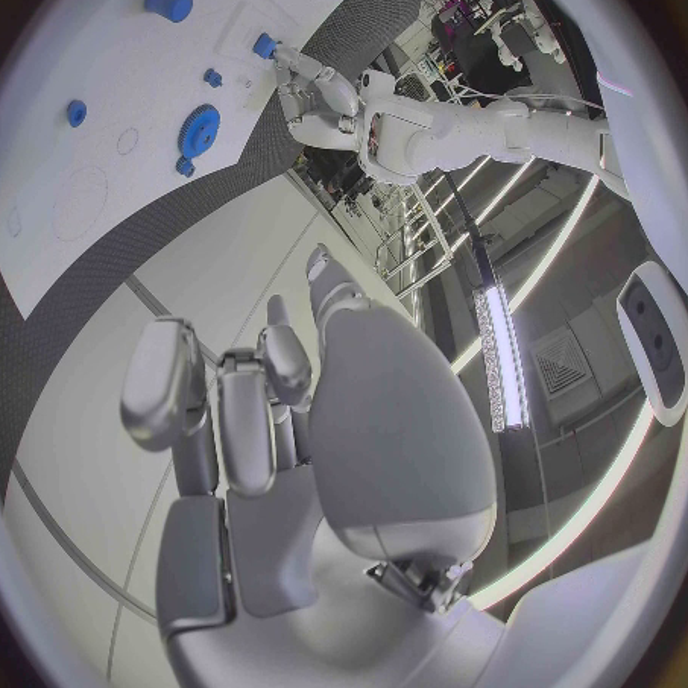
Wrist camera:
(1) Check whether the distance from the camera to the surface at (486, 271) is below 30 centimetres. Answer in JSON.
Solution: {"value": false}
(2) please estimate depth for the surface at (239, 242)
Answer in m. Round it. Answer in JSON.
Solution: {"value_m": 0.89}
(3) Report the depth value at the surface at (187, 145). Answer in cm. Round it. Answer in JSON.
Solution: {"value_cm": 15}
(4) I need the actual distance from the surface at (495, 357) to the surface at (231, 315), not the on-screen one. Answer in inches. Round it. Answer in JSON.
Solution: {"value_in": 46}
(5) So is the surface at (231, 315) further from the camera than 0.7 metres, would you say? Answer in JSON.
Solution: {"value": true}
